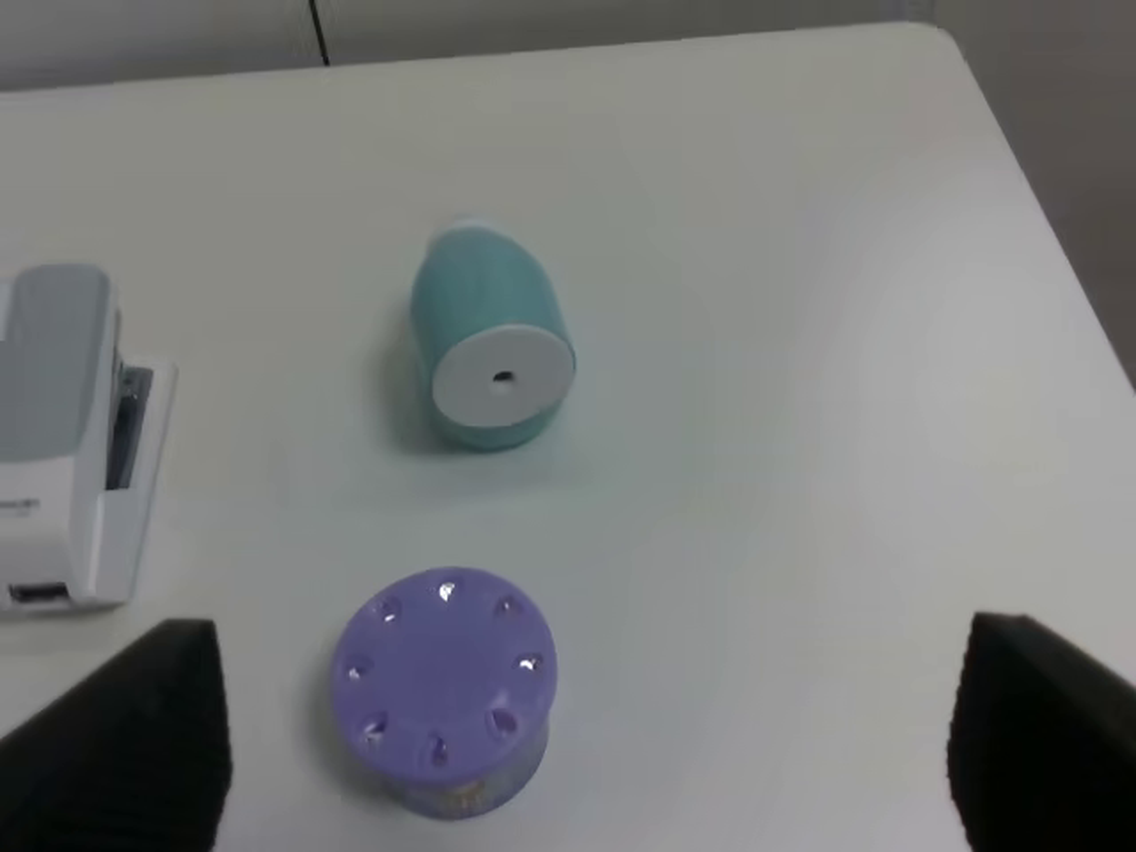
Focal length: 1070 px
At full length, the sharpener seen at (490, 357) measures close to 9.8 cm.
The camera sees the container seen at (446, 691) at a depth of 35.2 cm.
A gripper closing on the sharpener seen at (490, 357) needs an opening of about 6.0 cm.
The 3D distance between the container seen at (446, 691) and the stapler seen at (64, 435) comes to 18.0 cm.
